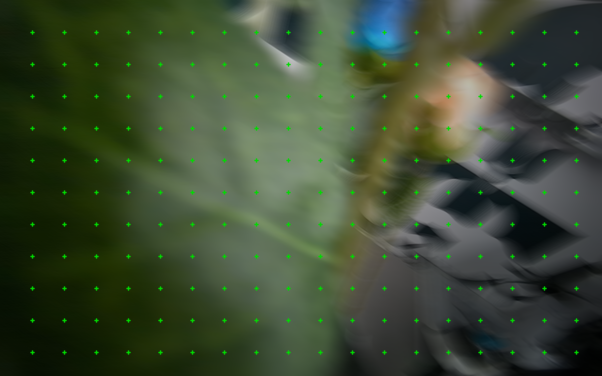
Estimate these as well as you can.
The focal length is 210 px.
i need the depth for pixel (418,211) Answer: 62.2 centimeters
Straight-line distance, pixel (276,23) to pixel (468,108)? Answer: 60.5 centimeters
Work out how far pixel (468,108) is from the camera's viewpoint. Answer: 11.4 centimeters
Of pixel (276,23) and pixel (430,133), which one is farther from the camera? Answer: pixel (276,23)
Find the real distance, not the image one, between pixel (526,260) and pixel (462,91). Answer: 71.5 centimeters
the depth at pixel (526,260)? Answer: 55.9 centimeters
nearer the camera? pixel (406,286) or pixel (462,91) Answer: pixel (462,91)
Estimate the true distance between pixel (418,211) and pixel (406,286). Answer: 20.1 centimeters
